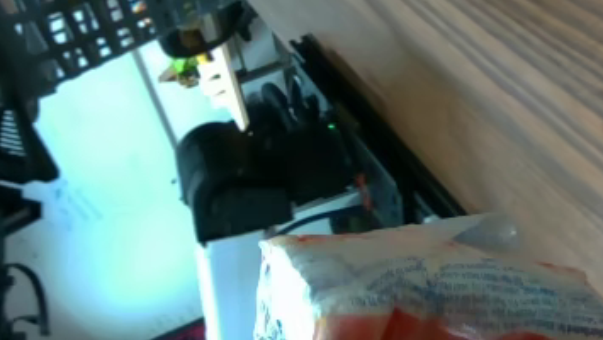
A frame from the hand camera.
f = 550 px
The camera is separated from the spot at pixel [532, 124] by 25 cm.
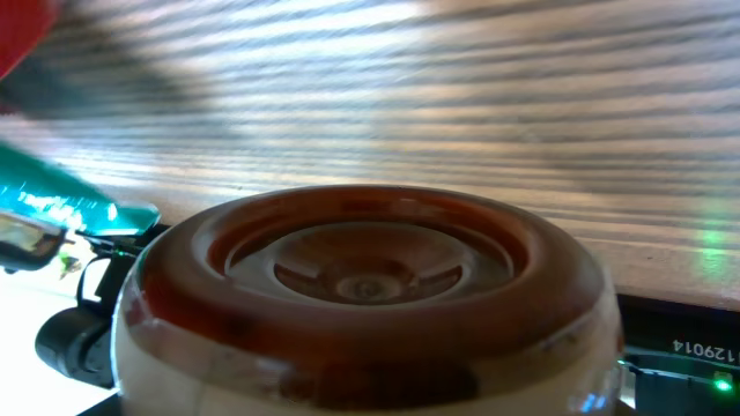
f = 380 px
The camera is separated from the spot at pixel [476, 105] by 10 cm.
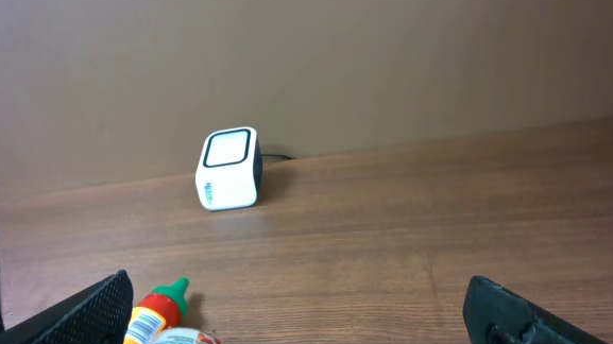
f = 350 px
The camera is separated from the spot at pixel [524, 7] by 51 cm.
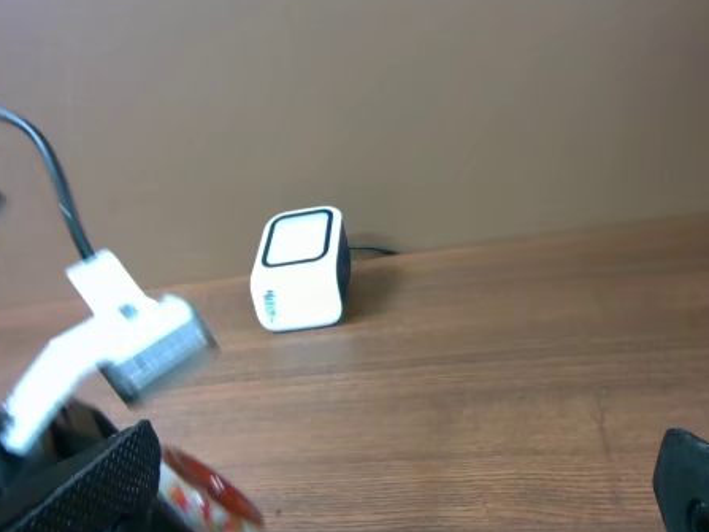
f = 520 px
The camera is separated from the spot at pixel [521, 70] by 53 cm.
